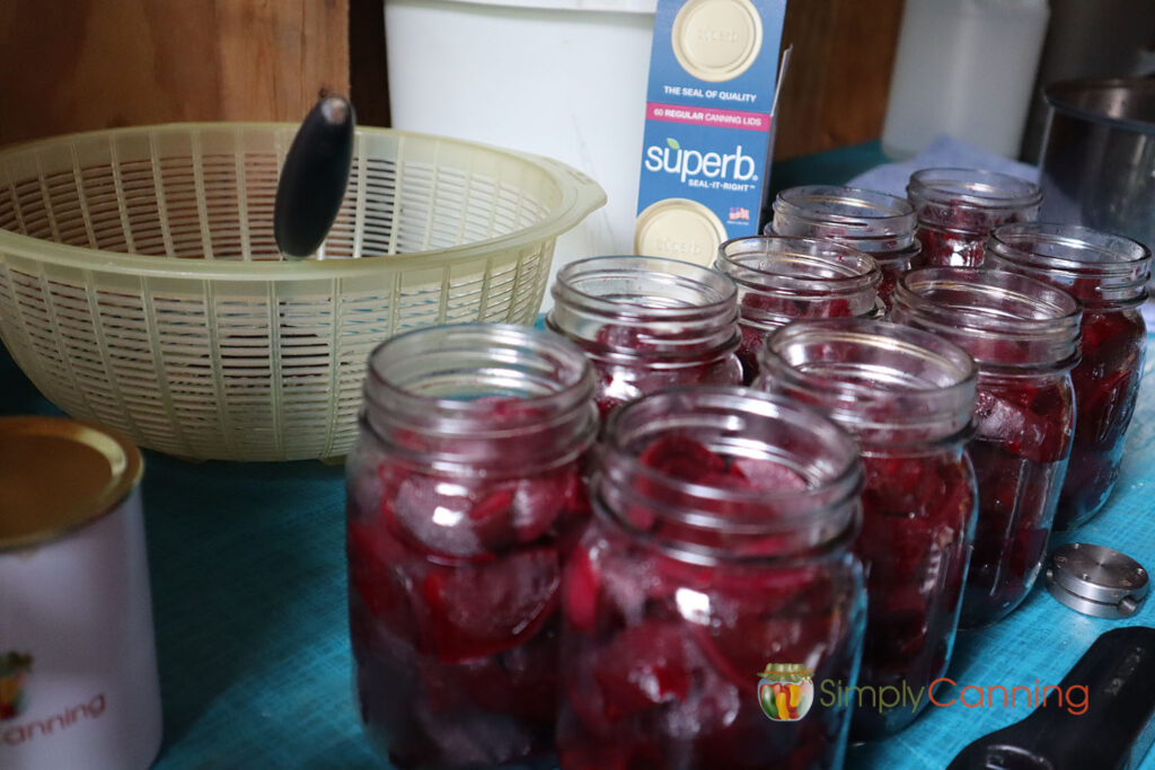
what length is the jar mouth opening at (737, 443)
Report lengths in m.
0.073 meters.

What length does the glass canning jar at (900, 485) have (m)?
0.122 meters.

